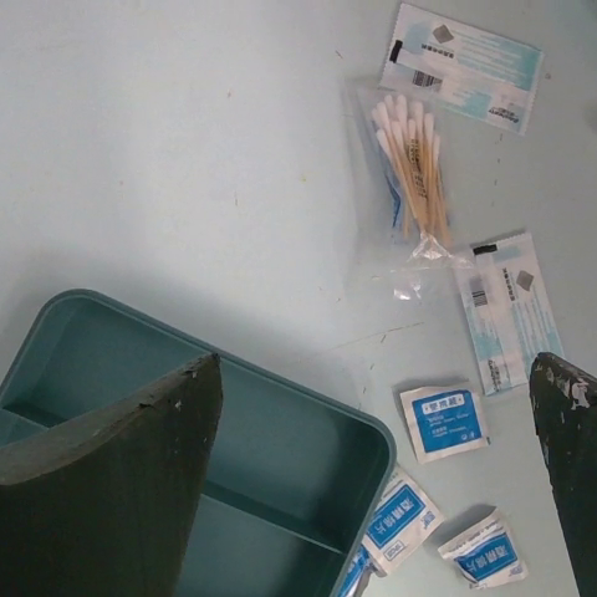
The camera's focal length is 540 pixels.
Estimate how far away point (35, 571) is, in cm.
6.9
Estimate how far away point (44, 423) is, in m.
0.293
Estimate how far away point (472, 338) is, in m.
0.352
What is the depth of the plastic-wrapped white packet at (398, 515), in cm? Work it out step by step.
Actual span ≈ 5.0 cm
Endpoints: (366, 548), (423, 491)
Span in pixels = √((423 − 366)² + (548 − 491)²) = 81 px
Distance = focal length × actual span / span in pixels = 540 × 5.0 / 81 = 33.3 cm
